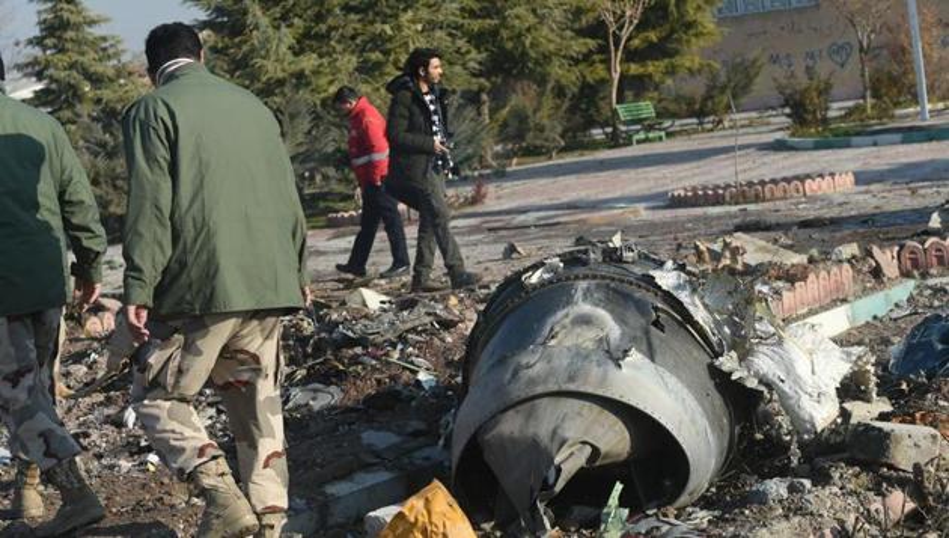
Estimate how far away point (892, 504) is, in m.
5.000
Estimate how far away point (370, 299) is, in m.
9.781
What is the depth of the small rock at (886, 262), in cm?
995.3
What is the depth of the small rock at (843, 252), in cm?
1028.1
